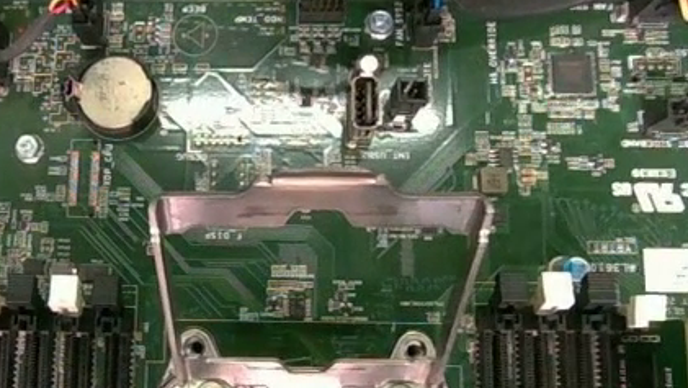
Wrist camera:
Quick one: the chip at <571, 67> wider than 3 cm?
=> no
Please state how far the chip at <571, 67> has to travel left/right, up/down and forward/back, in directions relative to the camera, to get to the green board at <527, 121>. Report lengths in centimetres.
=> 1.3 to the left, 1.5 down, 0.1 back
